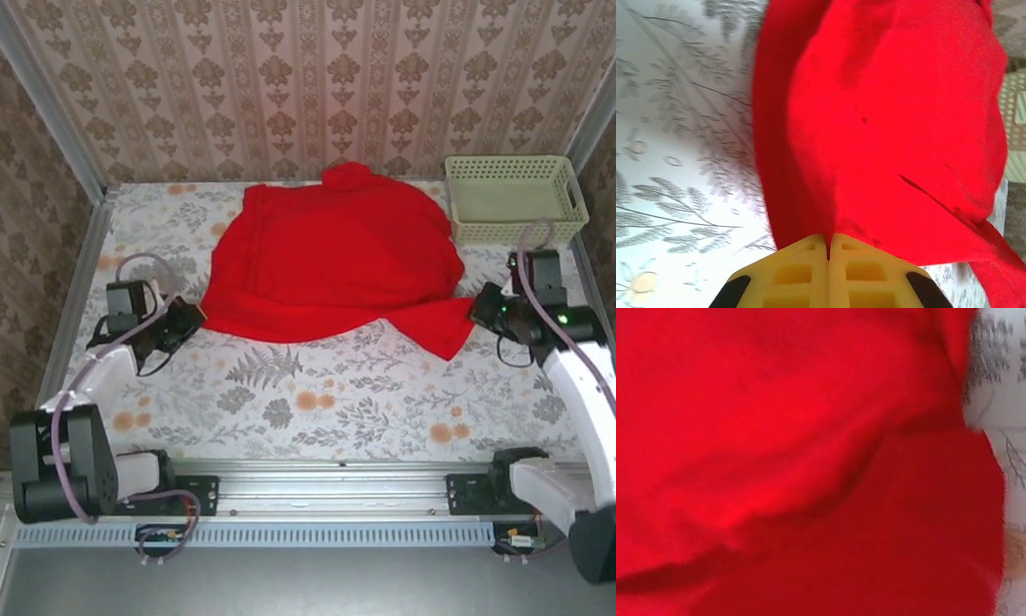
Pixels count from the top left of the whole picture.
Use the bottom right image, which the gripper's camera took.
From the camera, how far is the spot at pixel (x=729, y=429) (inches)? About 13.3 in.
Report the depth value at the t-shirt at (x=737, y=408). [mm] Its depth is about 334 mm.
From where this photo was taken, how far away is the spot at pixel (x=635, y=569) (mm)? I'd say 371 mm.
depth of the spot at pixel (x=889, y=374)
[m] 0.280 m.
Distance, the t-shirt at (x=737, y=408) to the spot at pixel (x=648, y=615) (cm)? 14.6 cm
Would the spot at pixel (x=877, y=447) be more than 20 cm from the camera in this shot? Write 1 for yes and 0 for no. 1
